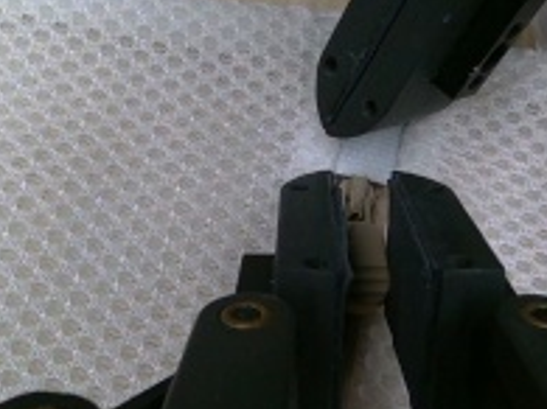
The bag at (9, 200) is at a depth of 11.6 centimeters.
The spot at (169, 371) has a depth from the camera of 10.5 centimeters.
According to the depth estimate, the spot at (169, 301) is 11.0 centimeters from the camera.
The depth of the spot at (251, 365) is 5.9 centimeters.
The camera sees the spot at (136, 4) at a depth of 13.3 centimeters.
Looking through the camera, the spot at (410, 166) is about 11.4 centimeters away.
